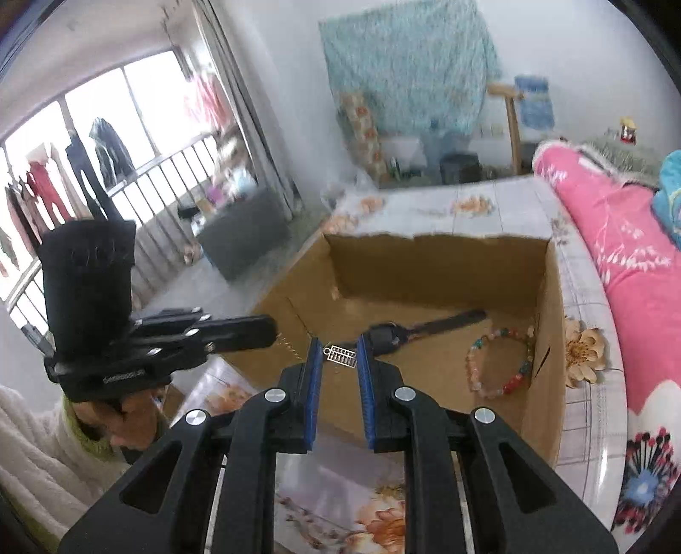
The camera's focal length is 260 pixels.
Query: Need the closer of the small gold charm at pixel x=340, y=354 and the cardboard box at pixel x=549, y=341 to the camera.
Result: The small gold charm.
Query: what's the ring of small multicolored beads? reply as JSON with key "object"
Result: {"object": "beaded bracelet"}
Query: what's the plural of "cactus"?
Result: The plural of "cactus" is "cacti", though "cactuses" is also accepted.
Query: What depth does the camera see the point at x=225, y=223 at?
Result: 1473 millimeters.
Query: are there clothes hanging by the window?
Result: Yes, several are hanging there.
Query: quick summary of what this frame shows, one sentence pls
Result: A wrist-style camera view of black gripper jaws at an open box on a covered table, with a second handheld gripper on the left and a lived-in room behind.
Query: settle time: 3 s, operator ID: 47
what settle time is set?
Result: The settle time is 3 s.
